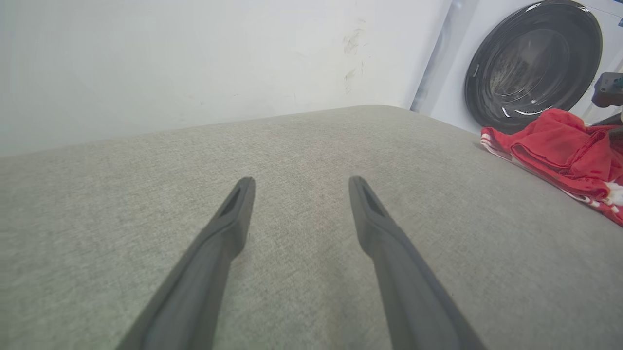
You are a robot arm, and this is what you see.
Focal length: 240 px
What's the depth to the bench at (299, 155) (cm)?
24.3 centimetres.
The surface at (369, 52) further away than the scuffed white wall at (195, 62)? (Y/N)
Y.
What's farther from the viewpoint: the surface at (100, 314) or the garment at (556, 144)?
The garment at (556, 144).
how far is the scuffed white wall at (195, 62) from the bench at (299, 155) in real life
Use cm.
32.1 centimetres.
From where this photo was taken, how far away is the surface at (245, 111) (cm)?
54.1 centimetres.
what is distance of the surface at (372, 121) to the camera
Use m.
0.403 metres.
